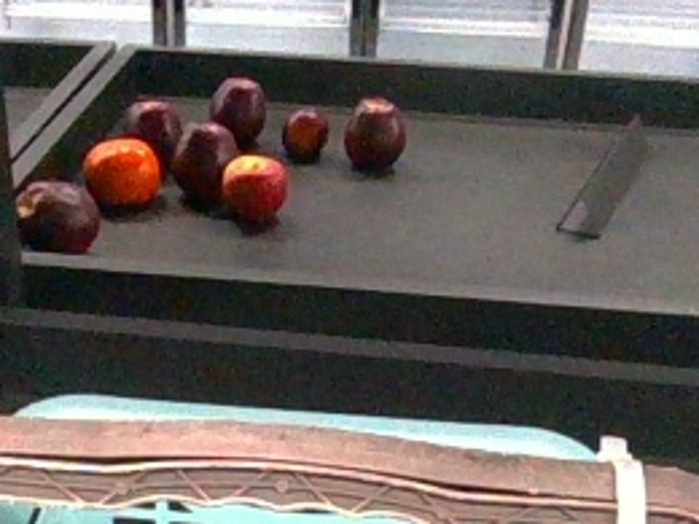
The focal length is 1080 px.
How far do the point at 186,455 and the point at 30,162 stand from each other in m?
0.931

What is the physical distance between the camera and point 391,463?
0.298m

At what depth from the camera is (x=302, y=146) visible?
1408 mm

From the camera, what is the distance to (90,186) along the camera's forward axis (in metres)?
1.237

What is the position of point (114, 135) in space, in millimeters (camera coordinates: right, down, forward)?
(-313, -165, 1436)

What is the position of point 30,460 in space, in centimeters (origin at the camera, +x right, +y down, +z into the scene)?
(-9.0, 5.6, 29.5)

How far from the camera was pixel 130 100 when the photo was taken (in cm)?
156.5

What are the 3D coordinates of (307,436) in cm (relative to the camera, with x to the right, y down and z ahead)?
(-1.2, 4.9, 29.9)

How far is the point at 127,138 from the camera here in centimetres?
133.3

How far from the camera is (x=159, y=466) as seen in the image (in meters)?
0.294

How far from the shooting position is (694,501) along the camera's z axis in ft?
0.986

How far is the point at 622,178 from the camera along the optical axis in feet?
4.447

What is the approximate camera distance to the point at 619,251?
1192 millimetres
